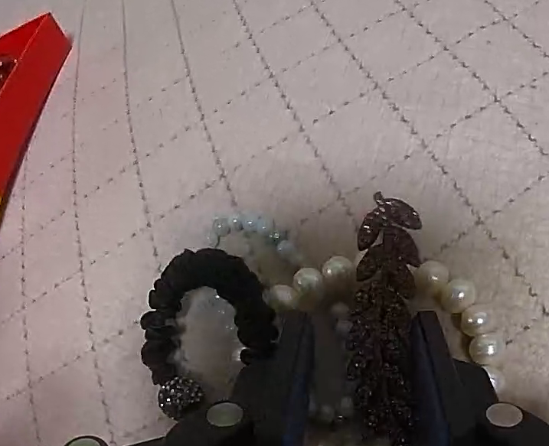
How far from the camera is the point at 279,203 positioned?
0.161 metres

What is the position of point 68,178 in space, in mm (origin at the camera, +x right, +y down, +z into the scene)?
(-99, -20, 209)

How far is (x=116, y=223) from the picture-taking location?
7.21 inches

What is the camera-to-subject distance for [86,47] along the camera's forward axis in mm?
275

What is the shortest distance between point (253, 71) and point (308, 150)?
2.27 inches

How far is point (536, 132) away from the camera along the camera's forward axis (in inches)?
5.55

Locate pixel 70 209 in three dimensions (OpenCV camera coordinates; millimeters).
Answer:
(-92, -5, 197)

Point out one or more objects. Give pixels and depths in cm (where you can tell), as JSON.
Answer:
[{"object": "pearl bracelet", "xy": [463, 300]}, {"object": "dark leaf-shaped hair clip", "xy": [384, 327], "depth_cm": 11.4}, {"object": "black scrunchie", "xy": [207, 319], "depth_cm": 14.8}]

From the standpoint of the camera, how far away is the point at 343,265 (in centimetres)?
13.4

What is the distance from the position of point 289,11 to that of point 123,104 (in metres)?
0.095

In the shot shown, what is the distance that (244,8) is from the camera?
234 millimetres

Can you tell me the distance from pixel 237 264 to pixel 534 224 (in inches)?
3.53

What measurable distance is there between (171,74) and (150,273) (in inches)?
4.25

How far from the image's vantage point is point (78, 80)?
254mm

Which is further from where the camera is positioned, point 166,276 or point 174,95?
point 174,95

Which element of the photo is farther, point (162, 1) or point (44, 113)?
point (162, 1)

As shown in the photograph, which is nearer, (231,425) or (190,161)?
(231,425)

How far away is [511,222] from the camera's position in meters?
0.130
